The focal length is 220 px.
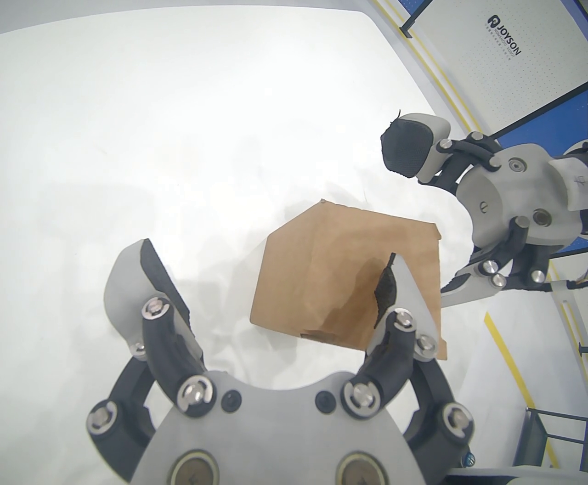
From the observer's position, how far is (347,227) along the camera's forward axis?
134 mm

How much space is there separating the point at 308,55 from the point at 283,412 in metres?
0.392

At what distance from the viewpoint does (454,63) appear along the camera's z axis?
1.975 meters

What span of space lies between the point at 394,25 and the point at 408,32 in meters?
0.155

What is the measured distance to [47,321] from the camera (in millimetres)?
121

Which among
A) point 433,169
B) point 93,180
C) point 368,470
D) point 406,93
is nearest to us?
point 368,470

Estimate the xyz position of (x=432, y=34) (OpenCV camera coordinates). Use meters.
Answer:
(1.495, -2.086, 1.957)

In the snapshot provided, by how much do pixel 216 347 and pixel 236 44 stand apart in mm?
314

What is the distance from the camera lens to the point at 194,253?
0.559ft

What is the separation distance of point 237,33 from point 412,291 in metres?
0.325

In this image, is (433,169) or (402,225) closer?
(402,225)

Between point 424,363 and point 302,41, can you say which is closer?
point 424,363

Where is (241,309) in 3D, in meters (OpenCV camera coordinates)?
(-0.032, 0.051, 0.177)

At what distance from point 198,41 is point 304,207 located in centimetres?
20.7

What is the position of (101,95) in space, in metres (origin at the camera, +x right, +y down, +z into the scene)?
(-0.143, -0.120, 0.163)

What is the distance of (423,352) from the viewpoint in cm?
7.7

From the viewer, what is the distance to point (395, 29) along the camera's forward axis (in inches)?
80.59

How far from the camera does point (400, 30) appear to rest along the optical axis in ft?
6.872

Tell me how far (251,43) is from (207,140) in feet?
0.521

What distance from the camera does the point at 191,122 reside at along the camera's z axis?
19.4 cm

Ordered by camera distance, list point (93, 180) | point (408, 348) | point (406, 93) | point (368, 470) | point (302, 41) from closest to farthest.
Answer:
point (368, 470), point (408, 348), point (93, 180), point (302, 41), point (406, 93)

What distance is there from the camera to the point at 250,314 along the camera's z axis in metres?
0.179

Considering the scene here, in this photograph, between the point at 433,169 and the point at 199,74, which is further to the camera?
the point at 199,74
